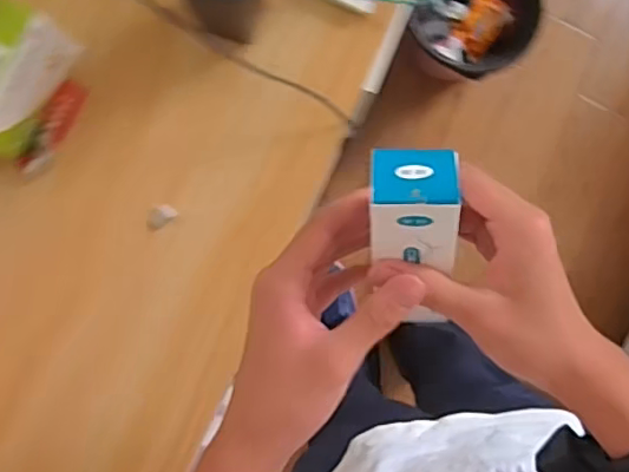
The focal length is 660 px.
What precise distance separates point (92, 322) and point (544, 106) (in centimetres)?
120.3

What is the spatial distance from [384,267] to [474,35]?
1.074 m

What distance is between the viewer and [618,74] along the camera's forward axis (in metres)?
1.547

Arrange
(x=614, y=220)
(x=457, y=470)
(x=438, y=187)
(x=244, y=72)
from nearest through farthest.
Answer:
1. (x=438, y=187)
2. (x=457, y=470)
3. (x=244, y=72)
4. (x=614, y=220)

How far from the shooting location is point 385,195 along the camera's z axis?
33.9 cm

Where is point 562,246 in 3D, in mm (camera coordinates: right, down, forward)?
(591, 26, 1521)

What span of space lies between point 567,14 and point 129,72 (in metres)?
1.333

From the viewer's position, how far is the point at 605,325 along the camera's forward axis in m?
1.543

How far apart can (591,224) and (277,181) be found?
1132mm

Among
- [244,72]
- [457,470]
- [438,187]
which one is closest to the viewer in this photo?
[438,187]

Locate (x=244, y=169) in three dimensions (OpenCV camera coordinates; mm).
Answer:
(-61, -61, 609)

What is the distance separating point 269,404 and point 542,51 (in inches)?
53.37

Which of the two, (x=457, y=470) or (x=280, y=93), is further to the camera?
(x=280, y=93)

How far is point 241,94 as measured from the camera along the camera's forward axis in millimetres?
591

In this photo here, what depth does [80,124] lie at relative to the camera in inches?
23.75

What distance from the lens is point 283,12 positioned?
1.935ft

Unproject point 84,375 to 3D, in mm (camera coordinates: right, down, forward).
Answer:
(-193, 117, 617)

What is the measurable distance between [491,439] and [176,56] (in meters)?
0.424

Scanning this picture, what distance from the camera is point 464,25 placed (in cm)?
130.8

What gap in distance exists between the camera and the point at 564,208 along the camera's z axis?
1.510m

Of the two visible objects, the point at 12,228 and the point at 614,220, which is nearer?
the point at 12,228

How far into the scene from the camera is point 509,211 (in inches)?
14.33
